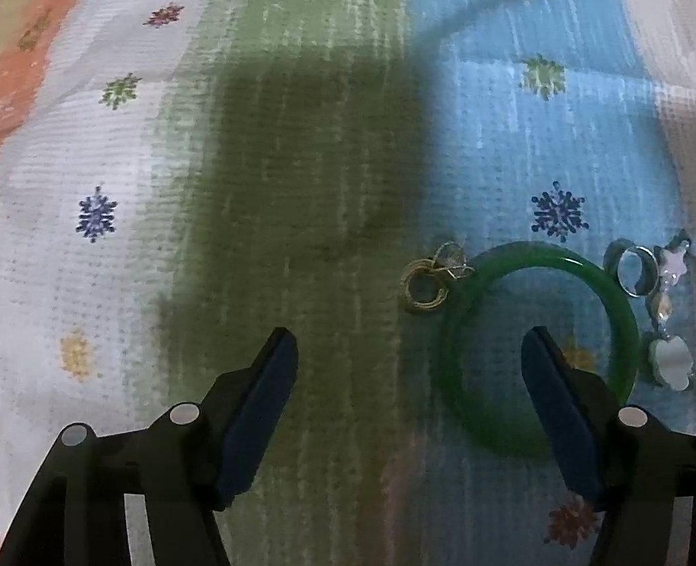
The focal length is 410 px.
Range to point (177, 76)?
157 mm

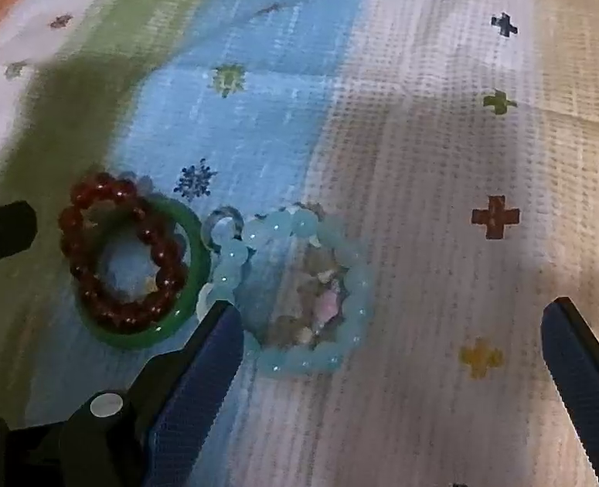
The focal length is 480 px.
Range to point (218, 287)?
203 mm

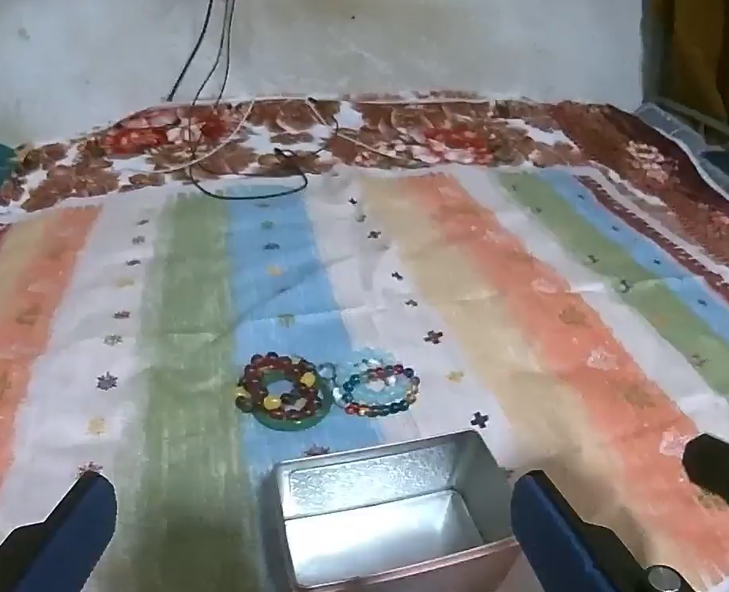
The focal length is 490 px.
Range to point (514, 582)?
274 mm

